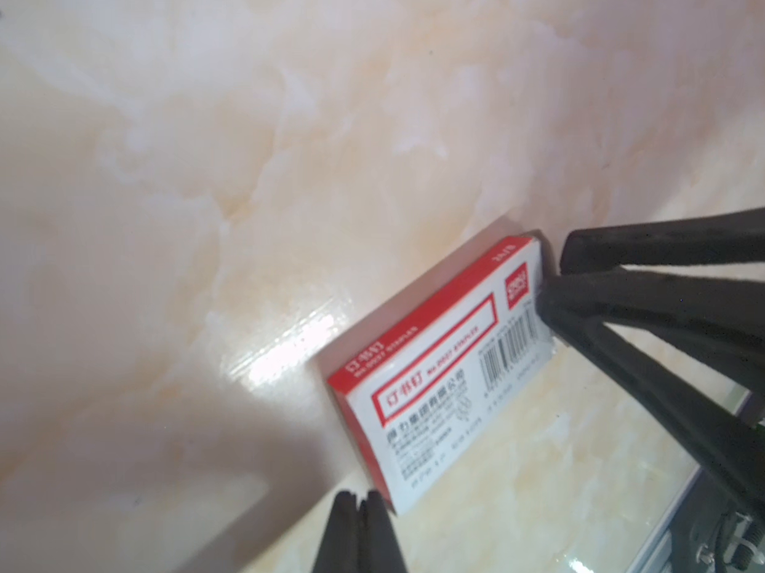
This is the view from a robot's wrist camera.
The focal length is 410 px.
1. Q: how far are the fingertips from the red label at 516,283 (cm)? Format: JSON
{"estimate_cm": 7.2}
